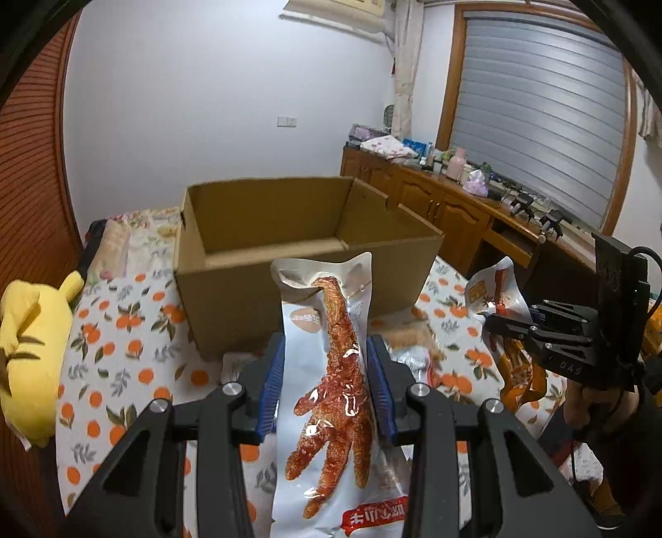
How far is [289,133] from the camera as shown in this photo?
1908mm

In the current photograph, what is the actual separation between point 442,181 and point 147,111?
2.181m

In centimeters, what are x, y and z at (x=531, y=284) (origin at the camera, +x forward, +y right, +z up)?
(75.7, 78.9, -4.0)

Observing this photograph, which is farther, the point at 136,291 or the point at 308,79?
the point at 308,79

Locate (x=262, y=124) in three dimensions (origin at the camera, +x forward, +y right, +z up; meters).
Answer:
(1.751, -0.541, 1.212)

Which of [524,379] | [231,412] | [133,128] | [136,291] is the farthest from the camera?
[133,128]

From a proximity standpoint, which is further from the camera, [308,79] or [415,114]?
[415,114]

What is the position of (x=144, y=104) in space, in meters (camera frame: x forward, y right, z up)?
(1.157, -1.343, 1.242)

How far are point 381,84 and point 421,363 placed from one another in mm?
2600

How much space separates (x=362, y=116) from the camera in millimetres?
2076

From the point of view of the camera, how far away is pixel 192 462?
0.499 feet

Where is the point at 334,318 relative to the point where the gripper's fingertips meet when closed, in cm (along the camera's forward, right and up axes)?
(0.2, 0.3, 1.2)

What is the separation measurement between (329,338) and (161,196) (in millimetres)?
2156

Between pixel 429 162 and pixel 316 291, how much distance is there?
195.3 cm

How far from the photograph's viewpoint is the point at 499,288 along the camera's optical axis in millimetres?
220

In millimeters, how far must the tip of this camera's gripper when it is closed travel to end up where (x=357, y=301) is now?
27

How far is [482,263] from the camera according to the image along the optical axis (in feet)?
4.552

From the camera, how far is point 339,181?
45.1 cm

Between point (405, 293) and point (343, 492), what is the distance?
0.288 m

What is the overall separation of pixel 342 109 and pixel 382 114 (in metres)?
0.468

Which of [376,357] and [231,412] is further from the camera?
[376,357]

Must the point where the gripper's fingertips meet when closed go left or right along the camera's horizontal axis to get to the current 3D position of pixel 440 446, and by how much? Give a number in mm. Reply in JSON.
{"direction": "right", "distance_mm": 30}

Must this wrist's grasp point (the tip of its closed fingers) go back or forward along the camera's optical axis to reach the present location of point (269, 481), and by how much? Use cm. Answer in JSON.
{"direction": "forward", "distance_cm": 2.6}

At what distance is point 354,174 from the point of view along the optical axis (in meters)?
2.171

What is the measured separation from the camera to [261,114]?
1692 mm

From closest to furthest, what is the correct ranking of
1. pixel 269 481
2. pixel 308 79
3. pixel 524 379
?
pixel 269 481 → pixel 524 379 → pixel 308 79

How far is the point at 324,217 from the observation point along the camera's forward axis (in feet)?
1.578
